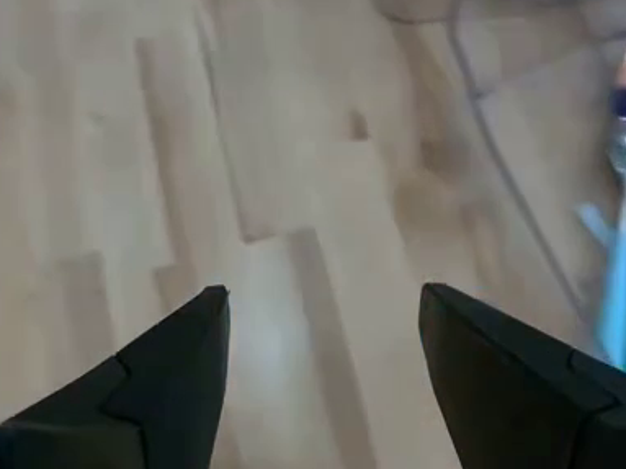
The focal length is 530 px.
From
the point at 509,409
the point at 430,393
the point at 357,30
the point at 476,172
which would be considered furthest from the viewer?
the point at 357,30

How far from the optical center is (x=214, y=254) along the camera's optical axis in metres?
0.312

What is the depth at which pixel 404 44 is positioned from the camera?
12.98 inches

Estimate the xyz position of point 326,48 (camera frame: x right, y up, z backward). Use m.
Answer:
(0.008, 0.117, -0.333)

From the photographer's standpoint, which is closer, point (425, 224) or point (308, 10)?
point (425, 224)

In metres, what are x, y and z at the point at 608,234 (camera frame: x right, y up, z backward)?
(0.160, 0.000, -0.295)

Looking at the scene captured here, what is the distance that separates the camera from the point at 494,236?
0.990ft

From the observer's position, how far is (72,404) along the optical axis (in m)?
0.061

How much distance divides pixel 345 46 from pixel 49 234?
0.219 metres

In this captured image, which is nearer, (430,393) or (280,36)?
(430,393)

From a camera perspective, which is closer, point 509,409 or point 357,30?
point 509,409

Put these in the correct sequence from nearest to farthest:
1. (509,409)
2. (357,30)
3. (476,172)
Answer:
(509,409), (476,172), (357,30)

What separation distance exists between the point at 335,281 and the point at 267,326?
46 mm

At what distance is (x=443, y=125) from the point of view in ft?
1.041

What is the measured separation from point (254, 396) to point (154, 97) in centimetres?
19.5

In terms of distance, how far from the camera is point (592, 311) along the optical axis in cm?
28.9

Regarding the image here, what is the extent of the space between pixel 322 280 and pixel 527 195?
4.90 inches

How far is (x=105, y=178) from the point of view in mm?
328

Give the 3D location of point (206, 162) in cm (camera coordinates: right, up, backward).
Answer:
(-6.5, 4.4, -32.4)

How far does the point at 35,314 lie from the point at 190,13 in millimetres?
216

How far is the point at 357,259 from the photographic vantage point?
0.305 meters

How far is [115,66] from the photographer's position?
343 millimetres

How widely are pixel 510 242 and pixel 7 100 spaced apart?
0.332 m
